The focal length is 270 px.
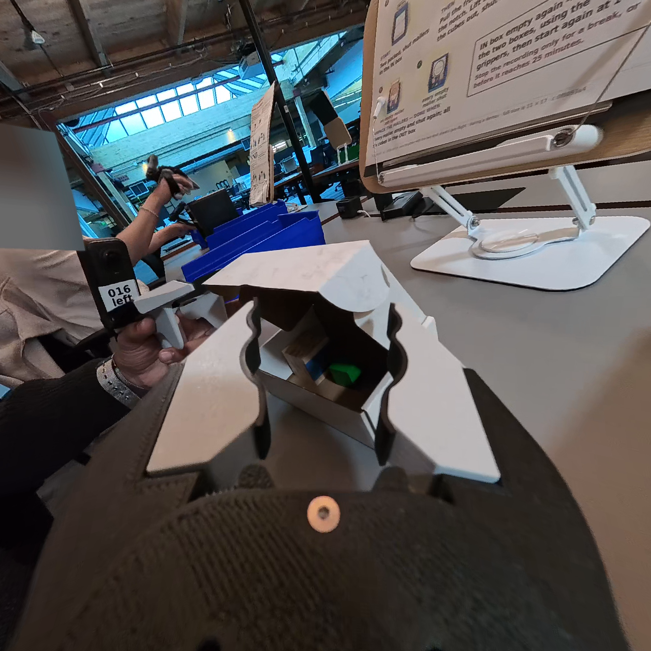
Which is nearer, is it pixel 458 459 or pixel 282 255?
pixel 458 459

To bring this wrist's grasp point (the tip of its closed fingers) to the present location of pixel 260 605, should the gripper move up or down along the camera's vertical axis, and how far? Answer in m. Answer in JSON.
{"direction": "down", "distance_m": 0.055}

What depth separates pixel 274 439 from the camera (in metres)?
0.256

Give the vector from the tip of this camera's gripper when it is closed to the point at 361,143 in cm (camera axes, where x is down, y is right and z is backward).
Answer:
(-24.8, 5.2, -24.1)

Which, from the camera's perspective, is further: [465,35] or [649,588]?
[465,35]

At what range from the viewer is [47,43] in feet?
12.379

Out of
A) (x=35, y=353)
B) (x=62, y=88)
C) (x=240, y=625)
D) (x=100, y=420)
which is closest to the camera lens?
(x=240, y=625)

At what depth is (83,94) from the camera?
4523 mm

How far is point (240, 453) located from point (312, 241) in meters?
0.540

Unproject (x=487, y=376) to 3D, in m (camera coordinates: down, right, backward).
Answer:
(0.042, 0.135, -0.227)

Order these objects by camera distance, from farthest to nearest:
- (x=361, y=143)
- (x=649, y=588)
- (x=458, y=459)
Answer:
1. (x=361, y=143)
2. (x=649, y=588)
3. (x=458, y=459)

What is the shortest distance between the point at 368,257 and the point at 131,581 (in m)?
0.149

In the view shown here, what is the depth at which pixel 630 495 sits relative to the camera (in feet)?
0.461

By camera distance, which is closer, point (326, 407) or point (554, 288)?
point (326, 407)

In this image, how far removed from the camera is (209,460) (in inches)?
2.44

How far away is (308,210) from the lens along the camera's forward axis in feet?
4.165

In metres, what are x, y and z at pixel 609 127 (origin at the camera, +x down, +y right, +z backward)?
(-0.136, 0.195, -0.187)

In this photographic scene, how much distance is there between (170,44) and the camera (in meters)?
4.812

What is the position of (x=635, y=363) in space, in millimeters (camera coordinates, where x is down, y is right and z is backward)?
(26, 217, -191)

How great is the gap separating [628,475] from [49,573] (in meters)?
0.235

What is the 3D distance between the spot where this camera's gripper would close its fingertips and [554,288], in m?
0.260

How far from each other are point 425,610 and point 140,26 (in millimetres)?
6946

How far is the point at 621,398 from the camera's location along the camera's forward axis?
17.7 centimetres

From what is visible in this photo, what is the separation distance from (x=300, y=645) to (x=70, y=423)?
0.432m

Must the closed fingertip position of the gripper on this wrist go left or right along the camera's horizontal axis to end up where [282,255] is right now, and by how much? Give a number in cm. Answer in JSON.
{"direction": "left", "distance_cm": 3.2}

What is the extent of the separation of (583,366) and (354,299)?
18.8cm

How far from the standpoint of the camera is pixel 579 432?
6.73 inches
